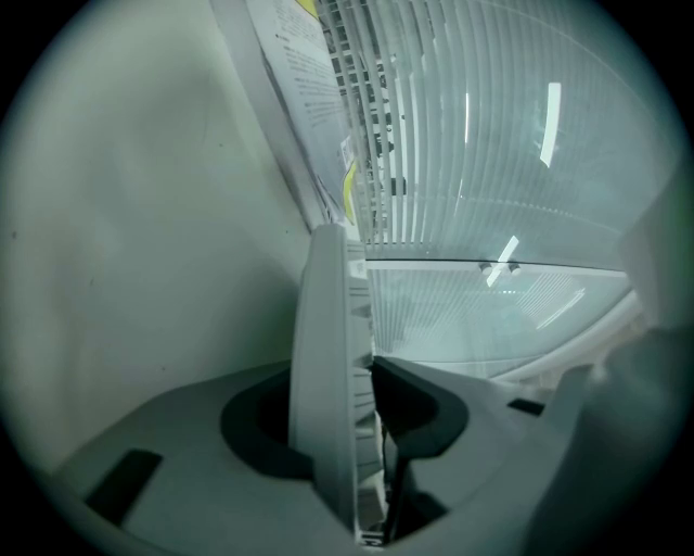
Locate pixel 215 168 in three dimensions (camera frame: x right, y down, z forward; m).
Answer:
(-0.040, -0.033, 0.036)

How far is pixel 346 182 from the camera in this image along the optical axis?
0.415 ft

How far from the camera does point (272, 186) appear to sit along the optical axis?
0.205ft

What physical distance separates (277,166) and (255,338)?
2.93 inches

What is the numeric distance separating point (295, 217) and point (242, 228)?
36 mm

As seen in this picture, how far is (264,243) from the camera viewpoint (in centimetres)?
6.1

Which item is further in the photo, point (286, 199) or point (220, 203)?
point (286, 199)

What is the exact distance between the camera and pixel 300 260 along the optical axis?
89 millimetres

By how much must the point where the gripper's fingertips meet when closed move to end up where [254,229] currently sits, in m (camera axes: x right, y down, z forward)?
(-0.043, -0.071, -0.055)

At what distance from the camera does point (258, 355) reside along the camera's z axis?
0.186ft

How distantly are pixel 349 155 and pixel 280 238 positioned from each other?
12.7 centimetres

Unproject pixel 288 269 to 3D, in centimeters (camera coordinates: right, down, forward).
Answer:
(-2.9, -0.4, 7.8)

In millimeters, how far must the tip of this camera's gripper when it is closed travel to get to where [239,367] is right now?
81

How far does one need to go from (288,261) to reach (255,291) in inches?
1.02

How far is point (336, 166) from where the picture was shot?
0.337 ft

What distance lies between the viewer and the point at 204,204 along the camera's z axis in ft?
0.116

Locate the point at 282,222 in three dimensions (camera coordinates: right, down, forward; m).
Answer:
(-0.030, -0.026, 0.072)

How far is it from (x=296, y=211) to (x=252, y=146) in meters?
0.039

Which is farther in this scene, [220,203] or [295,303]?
[295,303]

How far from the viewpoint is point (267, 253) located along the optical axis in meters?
0.063

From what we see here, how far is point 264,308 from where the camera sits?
0.202 feet
